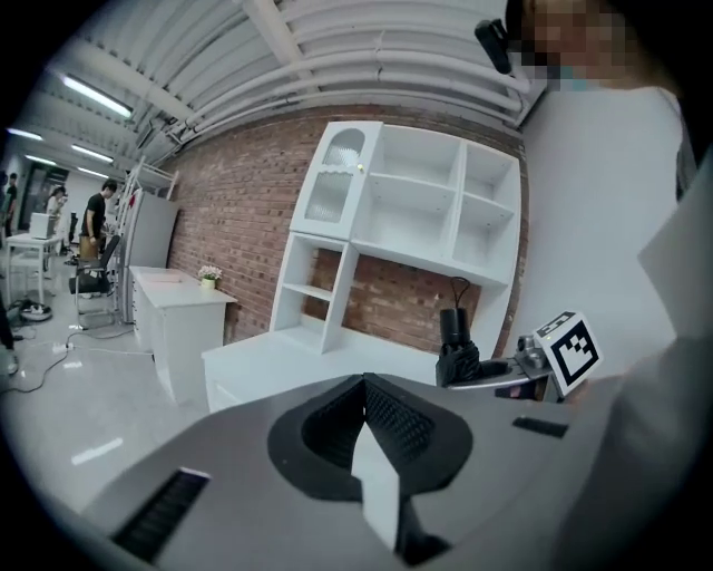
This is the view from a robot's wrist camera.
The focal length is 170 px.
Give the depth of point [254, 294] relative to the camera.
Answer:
1132 mm
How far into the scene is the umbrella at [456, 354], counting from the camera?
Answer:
181 mm
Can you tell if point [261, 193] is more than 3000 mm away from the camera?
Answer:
No
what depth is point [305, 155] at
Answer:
1054 mm
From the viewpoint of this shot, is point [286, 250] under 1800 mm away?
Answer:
Yes
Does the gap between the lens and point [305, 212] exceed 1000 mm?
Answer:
No
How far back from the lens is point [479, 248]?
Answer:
776 mm
